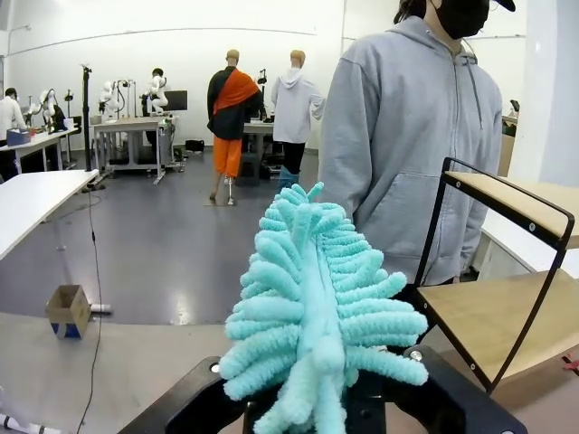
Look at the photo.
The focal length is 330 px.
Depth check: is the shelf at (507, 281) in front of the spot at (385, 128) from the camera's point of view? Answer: yes
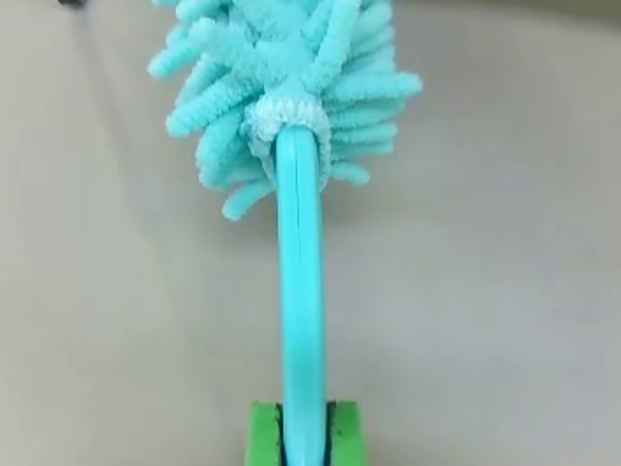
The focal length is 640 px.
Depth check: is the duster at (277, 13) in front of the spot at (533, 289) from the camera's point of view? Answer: yes
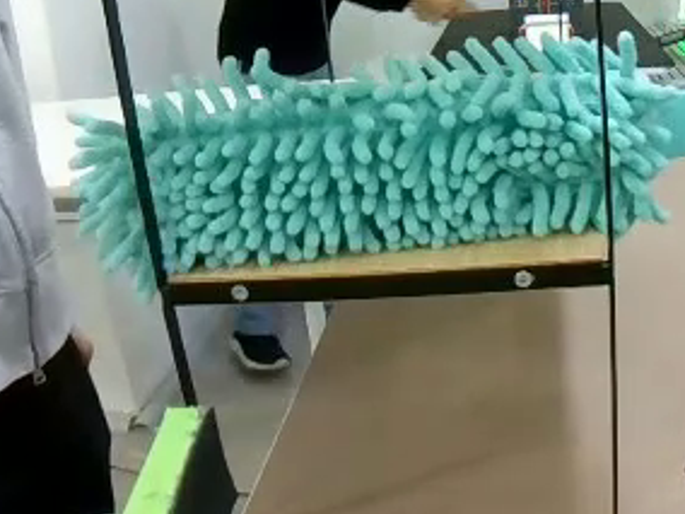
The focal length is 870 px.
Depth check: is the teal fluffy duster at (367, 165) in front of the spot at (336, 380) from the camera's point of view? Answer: yes
